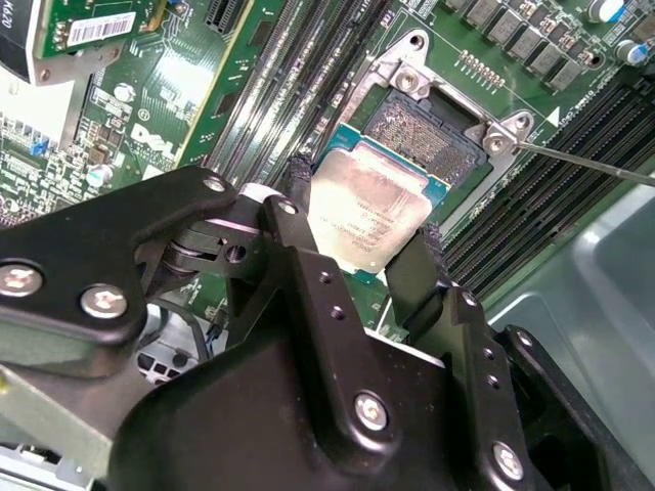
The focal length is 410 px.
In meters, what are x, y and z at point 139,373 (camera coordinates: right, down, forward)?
(-0.030, 0.021, 0.065)

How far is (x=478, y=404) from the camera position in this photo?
0.08 m

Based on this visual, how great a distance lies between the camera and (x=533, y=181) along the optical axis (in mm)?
179

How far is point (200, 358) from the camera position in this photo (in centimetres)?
21.9

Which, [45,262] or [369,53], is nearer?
[45,262]

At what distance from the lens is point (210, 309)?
24.2 centimetres

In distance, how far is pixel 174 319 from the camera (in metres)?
0.27

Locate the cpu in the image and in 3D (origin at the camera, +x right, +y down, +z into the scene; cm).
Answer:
(373,199), at (1.6, -1.5, 14.0)

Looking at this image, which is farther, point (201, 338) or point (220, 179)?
point (201, 338)

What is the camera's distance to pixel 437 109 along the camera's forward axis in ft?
0.55

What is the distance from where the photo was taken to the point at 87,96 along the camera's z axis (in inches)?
6.97

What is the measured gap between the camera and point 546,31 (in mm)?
148

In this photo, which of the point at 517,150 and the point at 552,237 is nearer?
the point at 517,150

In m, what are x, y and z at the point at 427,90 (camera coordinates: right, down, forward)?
(0.040, -0.061, 0.162)

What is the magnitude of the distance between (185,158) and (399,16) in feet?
0.32

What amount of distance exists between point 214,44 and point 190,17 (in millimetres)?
12

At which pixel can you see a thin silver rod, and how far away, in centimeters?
[584, 162], 13.5 centimeters

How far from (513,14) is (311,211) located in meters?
0.10

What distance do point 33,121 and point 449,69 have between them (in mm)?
179
